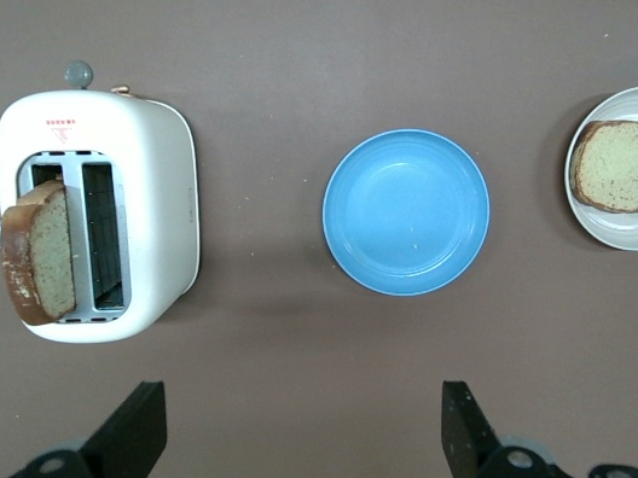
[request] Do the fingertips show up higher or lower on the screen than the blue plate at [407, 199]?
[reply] In the frame, the fingertips appear lower than the blue plate at [407, 199].
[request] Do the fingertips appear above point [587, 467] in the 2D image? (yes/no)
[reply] Yes.
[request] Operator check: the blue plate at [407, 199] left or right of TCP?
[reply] It's right for the blue plate at [407, 199].
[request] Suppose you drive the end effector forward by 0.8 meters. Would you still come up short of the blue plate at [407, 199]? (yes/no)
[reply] no
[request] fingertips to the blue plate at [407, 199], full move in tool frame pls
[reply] Shift 0.097 meters right, 0.044 meters up and 0.408 meters forward.
